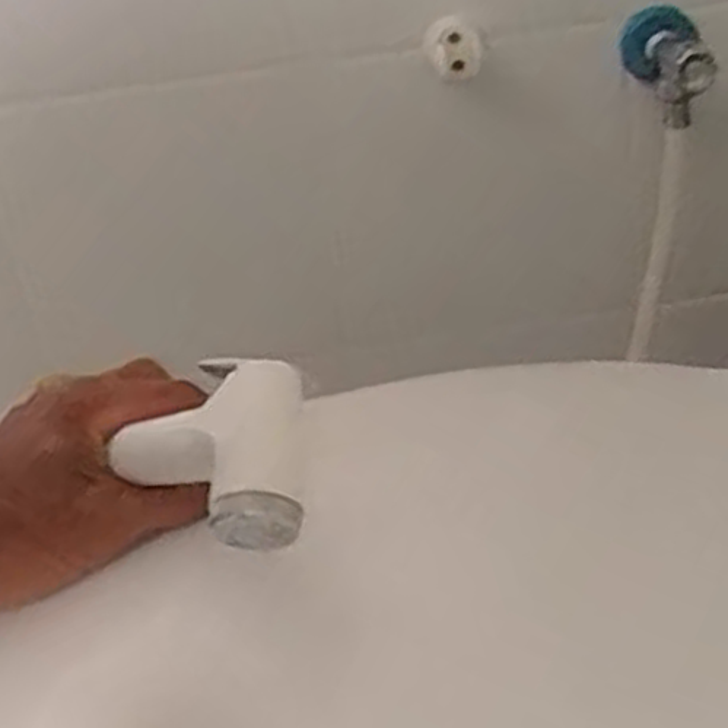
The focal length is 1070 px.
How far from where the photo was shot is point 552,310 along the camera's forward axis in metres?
0.742

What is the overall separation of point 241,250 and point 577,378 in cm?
39.6

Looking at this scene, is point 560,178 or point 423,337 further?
point 423,337

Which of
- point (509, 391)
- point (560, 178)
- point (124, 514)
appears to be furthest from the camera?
point (560, 178)

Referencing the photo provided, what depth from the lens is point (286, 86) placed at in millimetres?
736

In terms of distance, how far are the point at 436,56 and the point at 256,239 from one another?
241 millimetres

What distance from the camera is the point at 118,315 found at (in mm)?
889

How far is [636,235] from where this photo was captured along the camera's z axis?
0.664 metres

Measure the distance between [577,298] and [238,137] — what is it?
0.895ft

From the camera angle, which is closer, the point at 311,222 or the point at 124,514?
the point at 124,514

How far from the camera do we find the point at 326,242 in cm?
80.1

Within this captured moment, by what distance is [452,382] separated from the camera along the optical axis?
1.686ft

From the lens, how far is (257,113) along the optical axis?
765mm

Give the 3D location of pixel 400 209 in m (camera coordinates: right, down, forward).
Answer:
(0.026, -0.109, 0.751)

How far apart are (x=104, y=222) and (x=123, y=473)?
475 mm

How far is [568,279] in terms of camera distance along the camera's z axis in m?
0.716

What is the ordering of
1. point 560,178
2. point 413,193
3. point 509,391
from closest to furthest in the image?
1. point 509,391
2. point 560,178
3. point 413,193

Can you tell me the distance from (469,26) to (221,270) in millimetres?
312

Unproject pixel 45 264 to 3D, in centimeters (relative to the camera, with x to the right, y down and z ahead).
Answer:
(-25.7, -8.1, 88.7)

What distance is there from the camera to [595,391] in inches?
19.44

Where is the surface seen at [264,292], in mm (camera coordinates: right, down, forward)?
(-77, -56, 846)

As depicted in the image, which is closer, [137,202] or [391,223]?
[391,223]

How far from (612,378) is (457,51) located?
24.5cm
